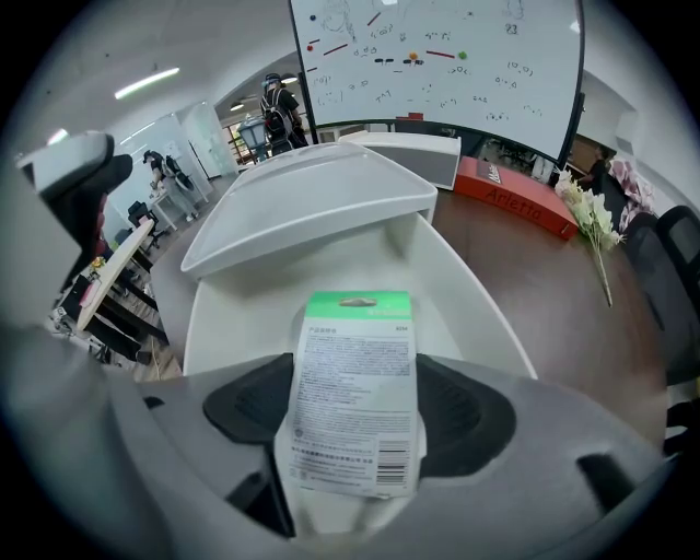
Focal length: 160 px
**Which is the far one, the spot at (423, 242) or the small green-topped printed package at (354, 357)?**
the spot at (423, 242)

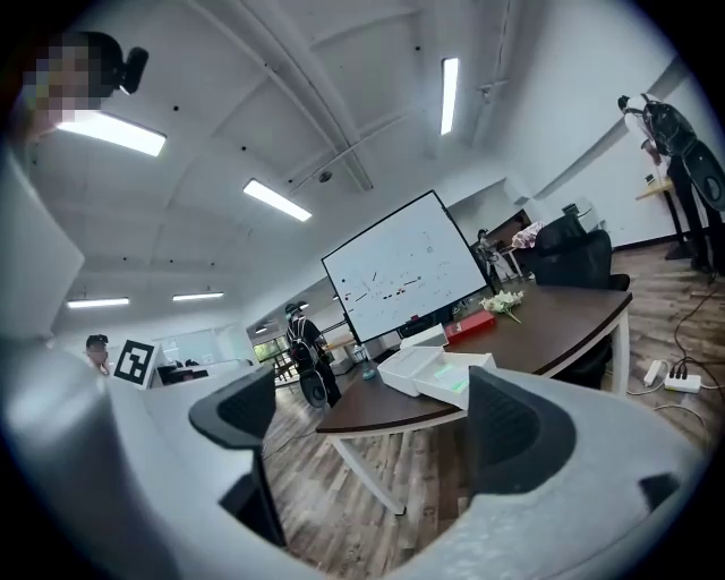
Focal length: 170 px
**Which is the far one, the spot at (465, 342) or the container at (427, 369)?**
the spot at (465, 342)

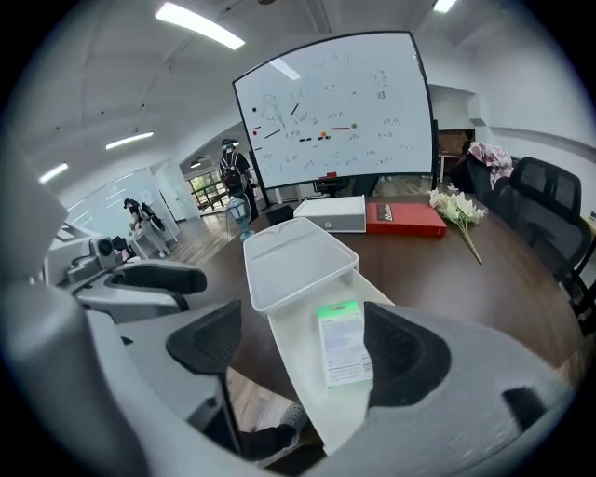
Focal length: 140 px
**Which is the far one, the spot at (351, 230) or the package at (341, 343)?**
the spot at (351, 230)

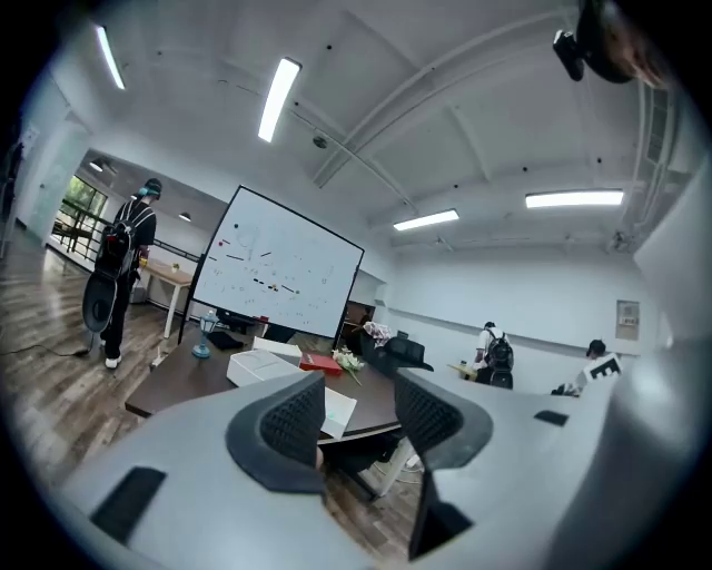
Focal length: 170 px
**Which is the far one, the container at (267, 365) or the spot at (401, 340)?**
the spot at (401, 340)

